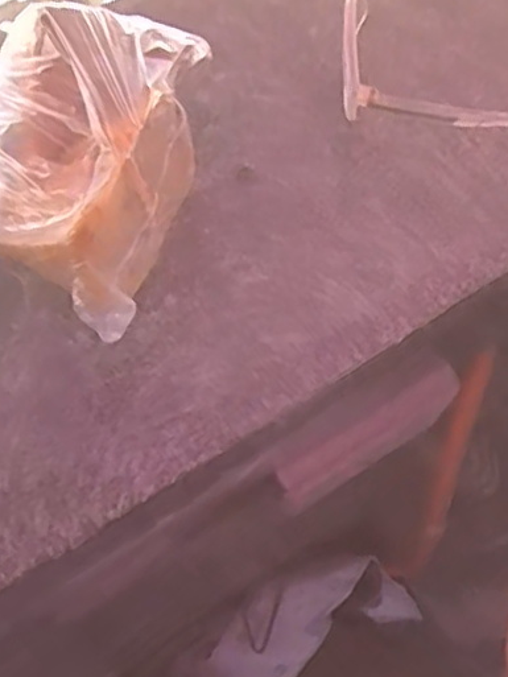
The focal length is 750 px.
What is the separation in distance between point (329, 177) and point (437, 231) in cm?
5.5

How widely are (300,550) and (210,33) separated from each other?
3.270 ft

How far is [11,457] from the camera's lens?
293 millimetres

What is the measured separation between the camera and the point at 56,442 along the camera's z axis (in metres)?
0.295

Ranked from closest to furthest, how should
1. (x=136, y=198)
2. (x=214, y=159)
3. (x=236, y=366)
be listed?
(x=136, y=198)
(x=236, y=366)
(x=214, y=159)

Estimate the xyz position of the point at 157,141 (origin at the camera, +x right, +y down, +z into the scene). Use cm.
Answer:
(-3.5, -7.2, 28.0)

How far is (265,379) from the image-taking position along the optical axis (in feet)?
0.992

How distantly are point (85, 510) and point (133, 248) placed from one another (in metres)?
0.100

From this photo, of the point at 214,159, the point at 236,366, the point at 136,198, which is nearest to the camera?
the point at 136,198

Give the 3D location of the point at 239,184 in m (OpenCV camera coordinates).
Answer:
(-0.006, -0.069, 0.339)

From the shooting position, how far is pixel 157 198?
0.290 meters

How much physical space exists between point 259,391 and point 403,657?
1.152 m

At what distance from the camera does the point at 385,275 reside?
320mm

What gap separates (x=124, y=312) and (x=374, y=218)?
4.67 inches

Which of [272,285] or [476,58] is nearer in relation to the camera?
[272,285]

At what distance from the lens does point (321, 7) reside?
371 mm

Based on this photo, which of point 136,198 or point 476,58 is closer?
point 136,198

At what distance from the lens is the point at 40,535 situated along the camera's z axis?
28.0cm

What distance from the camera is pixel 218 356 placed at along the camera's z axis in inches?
12.13

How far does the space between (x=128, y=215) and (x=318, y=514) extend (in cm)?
100.9

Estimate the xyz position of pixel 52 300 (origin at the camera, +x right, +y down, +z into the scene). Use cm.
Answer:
(-8.3, -1.6, 31.9)

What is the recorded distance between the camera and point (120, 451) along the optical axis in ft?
0.959

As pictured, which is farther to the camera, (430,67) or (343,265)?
(430,67)
